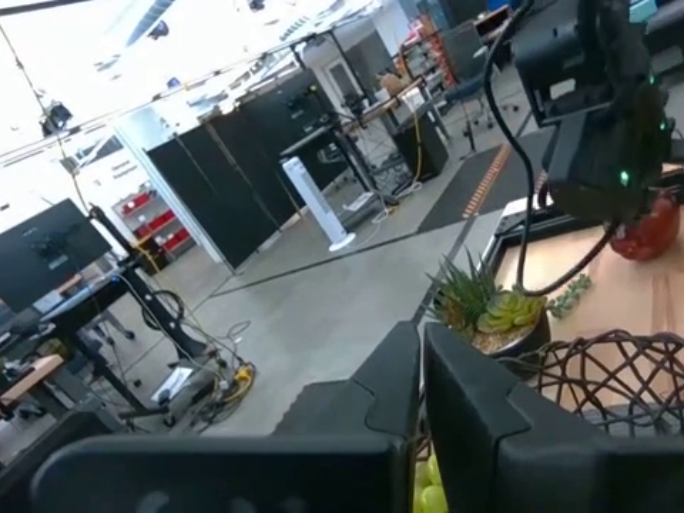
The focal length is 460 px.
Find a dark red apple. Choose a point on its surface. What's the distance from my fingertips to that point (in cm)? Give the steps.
Where the fingertips would meet: pixel (421, 341), depth ≈ 11.0 cm
Dark red apple: pixel (641, 241), depth ≈ 51.7 cm
Forward = object depth - fingertip depth = 51.7 - 11.0 = 40.7 cm
Right of the fingertips ≈ 28.6 cm
Down from the fingertips ≈ -4.1 cm
Total distance = √(forward² + right² + down²) = √(40.7² + 28.6² + (-4.1)²) = 49.9 cm
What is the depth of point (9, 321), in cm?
267.4
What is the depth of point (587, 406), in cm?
35.5
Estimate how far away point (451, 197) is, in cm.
390.7
